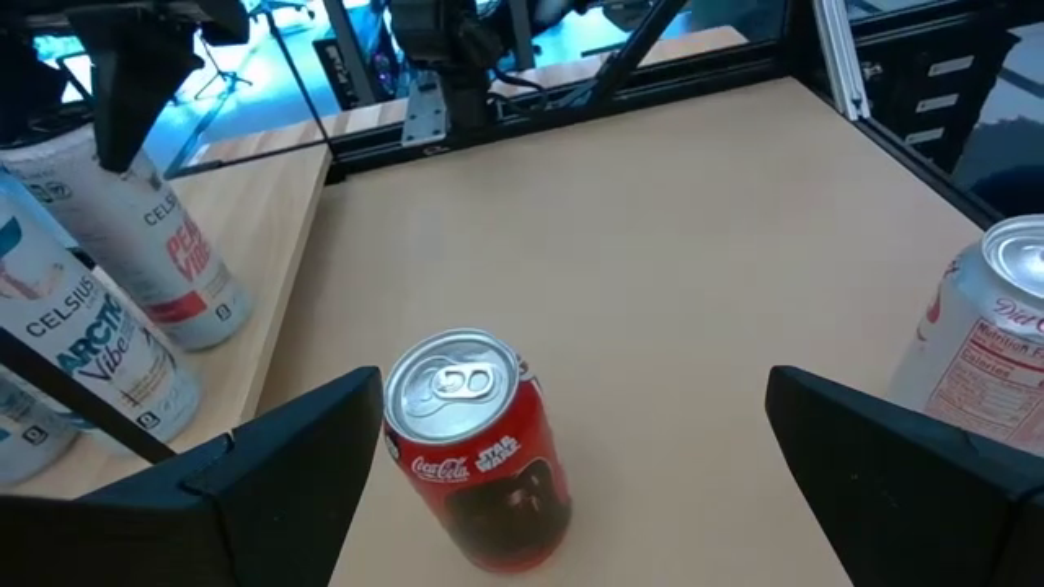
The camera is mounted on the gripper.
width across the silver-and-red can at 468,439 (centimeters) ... 5.8
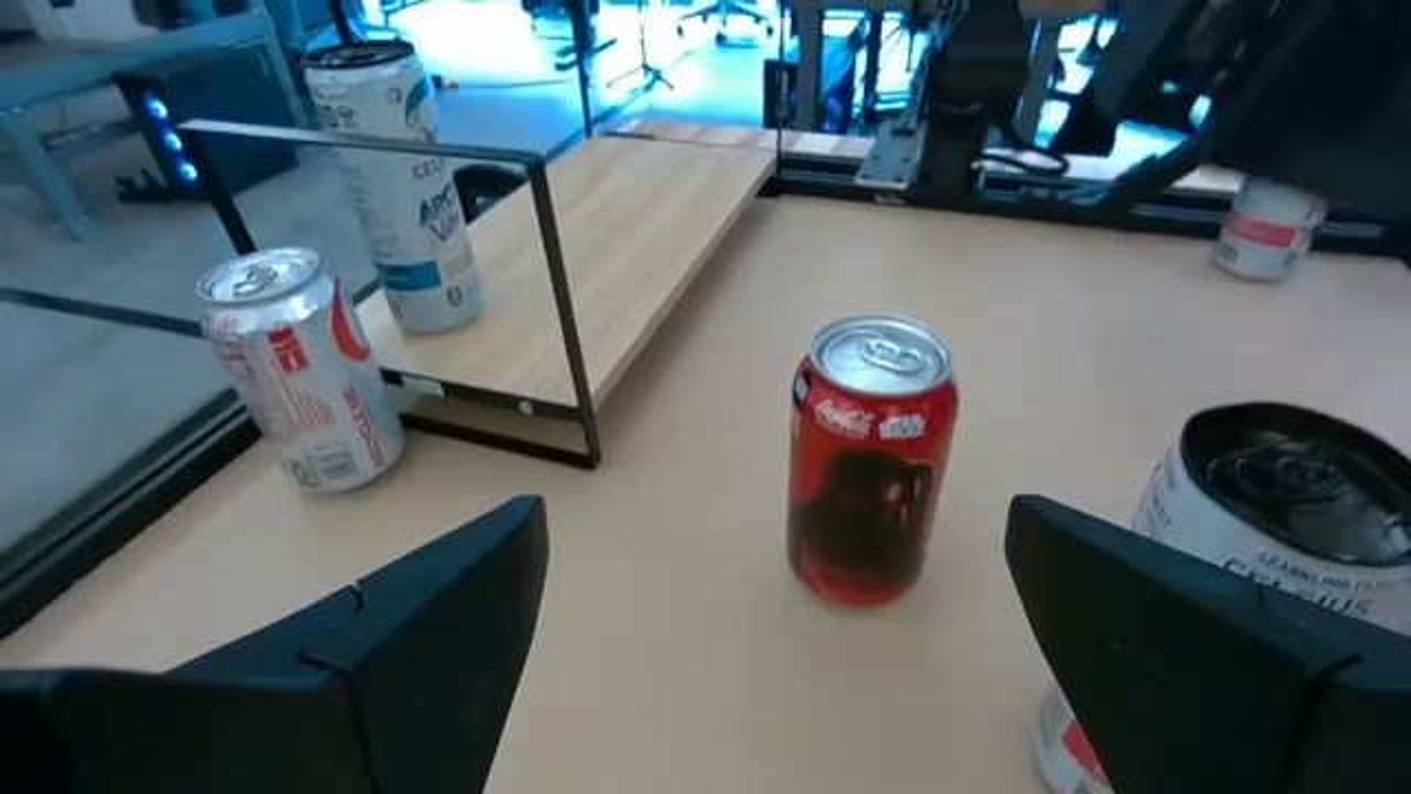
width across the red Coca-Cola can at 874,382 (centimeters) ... 6.1
